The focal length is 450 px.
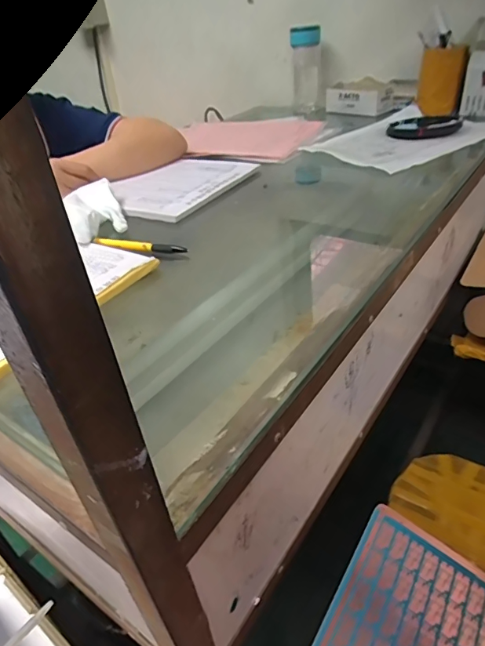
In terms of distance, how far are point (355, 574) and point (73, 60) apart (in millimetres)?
1590

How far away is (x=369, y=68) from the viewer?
110.0 centimetres

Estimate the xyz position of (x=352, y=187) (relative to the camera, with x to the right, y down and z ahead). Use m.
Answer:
(0.264, -0.325, 1.070)

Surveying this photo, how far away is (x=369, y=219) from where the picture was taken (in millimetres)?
1151

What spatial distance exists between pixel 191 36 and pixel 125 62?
0.261 m

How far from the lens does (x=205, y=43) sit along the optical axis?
121.9 cm

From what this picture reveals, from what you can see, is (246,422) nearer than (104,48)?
Yes

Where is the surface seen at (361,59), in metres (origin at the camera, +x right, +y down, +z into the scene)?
(0.294, -0.652, 1.102)

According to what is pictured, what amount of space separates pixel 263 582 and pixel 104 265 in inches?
13.26

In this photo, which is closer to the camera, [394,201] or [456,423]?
[394,201]

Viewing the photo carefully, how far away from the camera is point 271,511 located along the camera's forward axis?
0.343 m

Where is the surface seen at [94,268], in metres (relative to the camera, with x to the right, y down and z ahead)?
(-0.157, -0.058, 0.472)

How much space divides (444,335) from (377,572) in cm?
89.8

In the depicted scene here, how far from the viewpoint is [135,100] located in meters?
1.441

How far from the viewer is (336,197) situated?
1.141m

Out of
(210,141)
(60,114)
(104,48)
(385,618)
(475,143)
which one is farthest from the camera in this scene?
(104,48)

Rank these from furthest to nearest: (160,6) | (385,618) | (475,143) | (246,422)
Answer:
1. (160,6)
2. (475,143)
3. (385,618)
4. (246,422)

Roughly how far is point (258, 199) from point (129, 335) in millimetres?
751

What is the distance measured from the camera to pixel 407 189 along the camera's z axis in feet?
3.281

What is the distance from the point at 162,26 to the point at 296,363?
1.291 meters

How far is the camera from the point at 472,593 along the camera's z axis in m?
0.384

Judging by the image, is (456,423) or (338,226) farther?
(456,423)

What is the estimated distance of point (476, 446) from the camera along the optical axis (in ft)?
4.533
